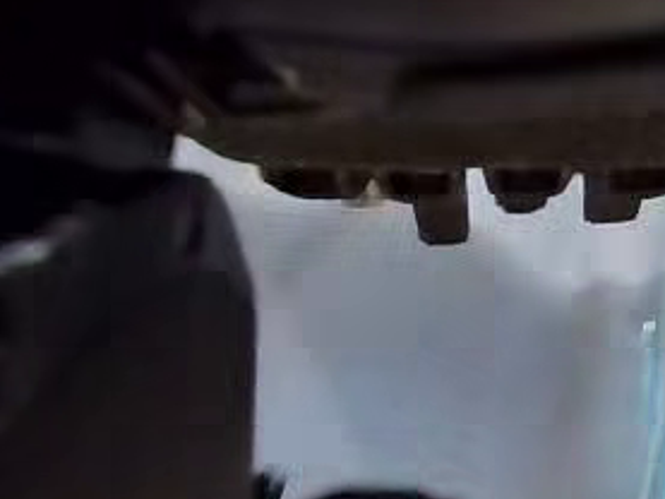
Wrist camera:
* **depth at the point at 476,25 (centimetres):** 4.8
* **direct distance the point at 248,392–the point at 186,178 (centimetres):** 1.9
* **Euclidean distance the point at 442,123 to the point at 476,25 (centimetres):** 1.0
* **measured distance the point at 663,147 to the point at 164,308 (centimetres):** 4.2
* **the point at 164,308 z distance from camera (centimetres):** 5.0
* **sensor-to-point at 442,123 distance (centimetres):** 5.7
